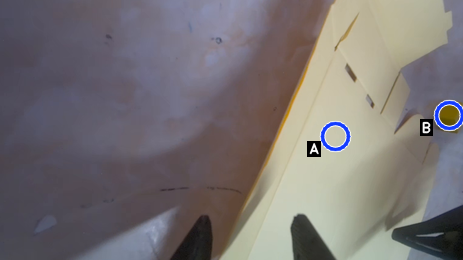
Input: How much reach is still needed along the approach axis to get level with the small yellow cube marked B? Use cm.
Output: 17.2 cm.
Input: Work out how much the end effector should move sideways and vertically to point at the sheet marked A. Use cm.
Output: Right by 6.0 cm and up by 0.8 cm.
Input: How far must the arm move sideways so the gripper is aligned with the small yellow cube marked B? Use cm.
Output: Right by 25.9 cm.
